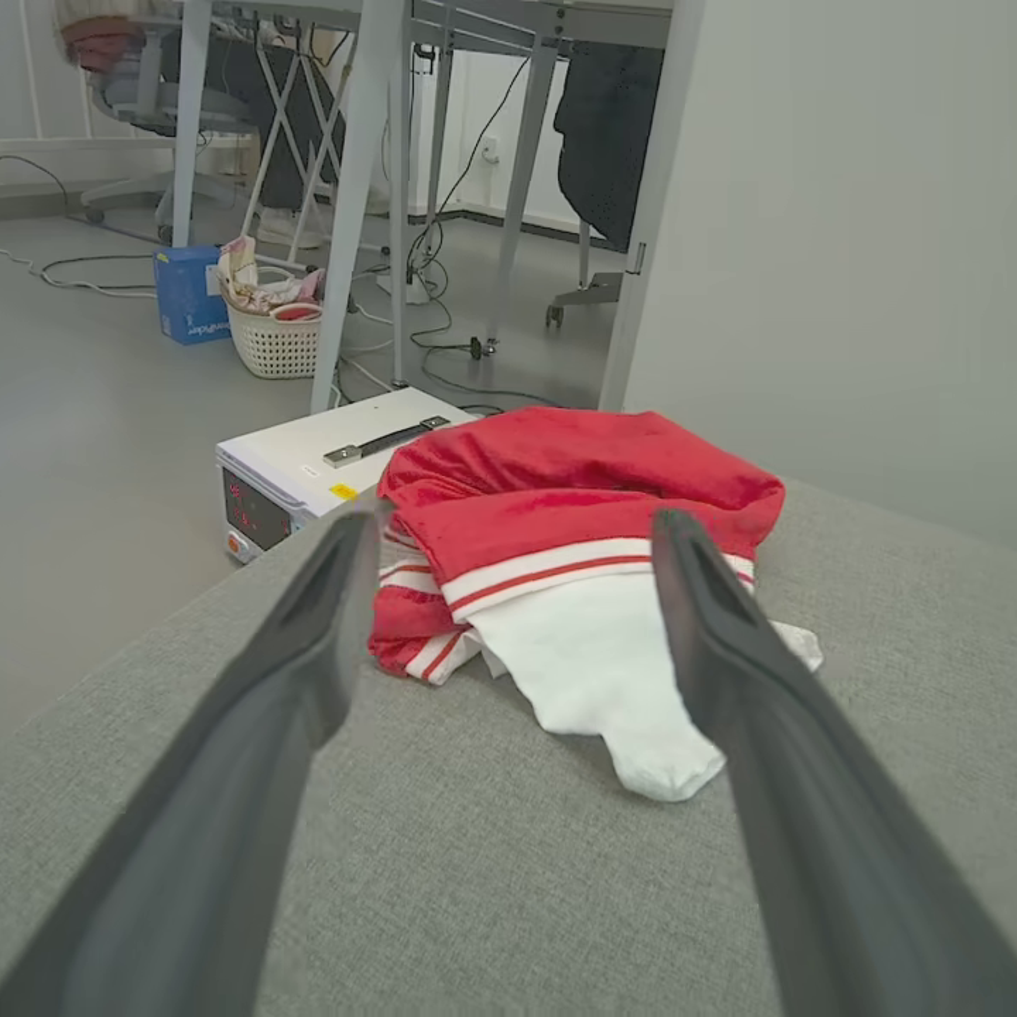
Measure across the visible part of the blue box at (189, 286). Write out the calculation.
Actual size ~ 20.9 cm
Endpoints: (184, 247), (198, 342)
Size in pixels = sqrt((198 - 184)**2 + (342 - 247)**2) = 96 px
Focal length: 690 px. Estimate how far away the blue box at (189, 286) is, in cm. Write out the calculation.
Depth = focal length * actual size / size in pixels = 690 * 20.9 / 96 = 150.2 cm
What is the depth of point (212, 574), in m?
0.928
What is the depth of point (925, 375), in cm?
62.8
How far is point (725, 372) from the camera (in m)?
0.734
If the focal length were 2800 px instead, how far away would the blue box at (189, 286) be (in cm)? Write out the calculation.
Depth = focal length * actual size / size in pixels = 2800 * 20.9 / 96 = 609.6 cm
